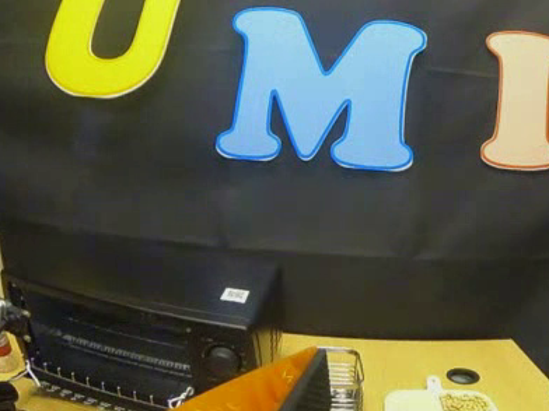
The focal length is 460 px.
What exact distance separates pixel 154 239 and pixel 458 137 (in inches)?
22.94

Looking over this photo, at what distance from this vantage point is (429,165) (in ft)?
2.402

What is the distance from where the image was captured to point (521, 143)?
70.6 cm

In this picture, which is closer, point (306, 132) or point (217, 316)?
point (217, 316)

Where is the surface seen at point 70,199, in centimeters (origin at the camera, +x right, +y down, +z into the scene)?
(-40.8, -0.4, 82.5)

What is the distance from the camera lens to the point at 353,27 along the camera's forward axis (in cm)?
72.2

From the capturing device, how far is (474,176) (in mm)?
724

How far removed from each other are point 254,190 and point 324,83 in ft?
0.781

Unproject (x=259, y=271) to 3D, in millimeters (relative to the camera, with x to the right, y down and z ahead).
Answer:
(-24, 104, 630)

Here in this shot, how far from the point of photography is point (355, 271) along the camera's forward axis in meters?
0.767

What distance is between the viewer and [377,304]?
2.517 feet

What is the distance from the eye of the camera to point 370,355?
707 mm

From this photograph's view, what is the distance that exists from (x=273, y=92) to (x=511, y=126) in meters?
0.429

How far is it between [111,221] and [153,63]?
32.7 centimetres

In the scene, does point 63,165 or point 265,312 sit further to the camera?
point 63,165

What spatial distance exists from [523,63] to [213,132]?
578mm

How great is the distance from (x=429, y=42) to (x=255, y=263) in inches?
20.21

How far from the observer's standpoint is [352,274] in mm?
768

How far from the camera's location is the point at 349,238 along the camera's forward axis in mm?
763

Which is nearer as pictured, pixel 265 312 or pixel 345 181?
pixel 265 312

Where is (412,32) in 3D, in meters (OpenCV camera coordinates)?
(0.226, -0.345, 0.710)
